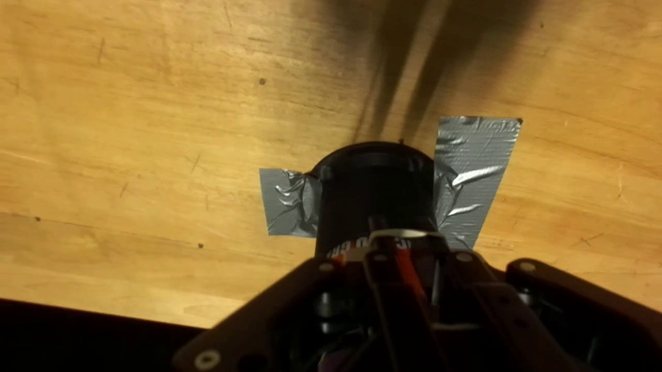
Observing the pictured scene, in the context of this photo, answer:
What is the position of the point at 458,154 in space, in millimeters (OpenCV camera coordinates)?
(80, -21, 243)

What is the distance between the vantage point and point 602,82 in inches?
8.12

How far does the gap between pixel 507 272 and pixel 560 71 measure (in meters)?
0.138

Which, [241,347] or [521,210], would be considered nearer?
[241,347]

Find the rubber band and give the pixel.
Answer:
(403,234)

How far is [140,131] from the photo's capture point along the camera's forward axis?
0.245 meters

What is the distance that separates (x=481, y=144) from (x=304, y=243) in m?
0.156

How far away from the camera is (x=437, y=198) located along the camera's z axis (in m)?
0.267

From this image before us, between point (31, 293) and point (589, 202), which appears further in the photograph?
point (31, 293)

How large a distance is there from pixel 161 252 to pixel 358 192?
0.207 metres

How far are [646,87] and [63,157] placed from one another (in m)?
0.364

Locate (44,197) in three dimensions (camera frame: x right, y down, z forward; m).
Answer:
(-0.222, 0.007, 0.292)

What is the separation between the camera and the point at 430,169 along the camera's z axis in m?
0.250

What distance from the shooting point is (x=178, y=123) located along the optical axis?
239mm

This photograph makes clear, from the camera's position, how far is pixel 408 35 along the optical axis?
195 millimetres

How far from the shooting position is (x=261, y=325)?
9.2cm

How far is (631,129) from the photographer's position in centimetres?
22.5

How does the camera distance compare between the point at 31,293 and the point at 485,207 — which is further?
the point at 31,293
